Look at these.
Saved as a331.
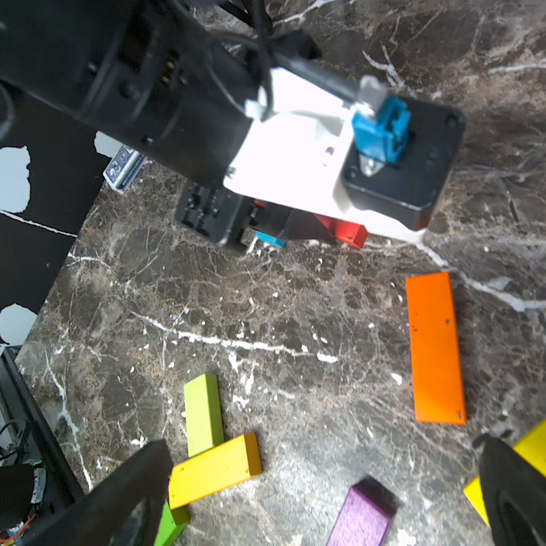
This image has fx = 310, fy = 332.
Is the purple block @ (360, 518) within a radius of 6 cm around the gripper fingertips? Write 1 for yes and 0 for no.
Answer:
0
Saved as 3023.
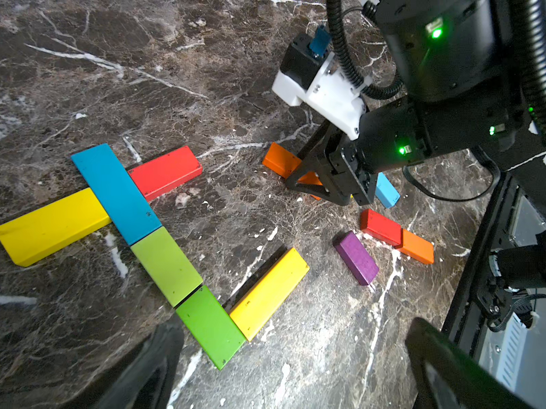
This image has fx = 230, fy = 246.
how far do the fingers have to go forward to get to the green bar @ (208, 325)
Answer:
6.7 cm
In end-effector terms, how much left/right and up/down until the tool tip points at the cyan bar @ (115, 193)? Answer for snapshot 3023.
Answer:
Left by 15.3 cm, then up by 0.1 cm
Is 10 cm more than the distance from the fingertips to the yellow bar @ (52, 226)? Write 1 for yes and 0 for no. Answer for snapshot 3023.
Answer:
0
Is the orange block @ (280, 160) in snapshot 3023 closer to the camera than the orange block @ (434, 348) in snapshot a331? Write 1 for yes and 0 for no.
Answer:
0
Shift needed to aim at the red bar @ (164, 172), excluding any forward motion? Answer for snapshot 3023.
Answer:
Left by 12.3 cm, then up by 0.8 cm
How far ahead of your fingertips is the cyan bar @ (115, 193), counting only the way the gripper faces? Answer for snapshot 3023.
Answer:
11.9 cm
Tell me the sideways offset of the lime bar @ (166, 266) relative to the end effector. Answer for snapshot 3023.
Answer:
Left by 10.7 cm
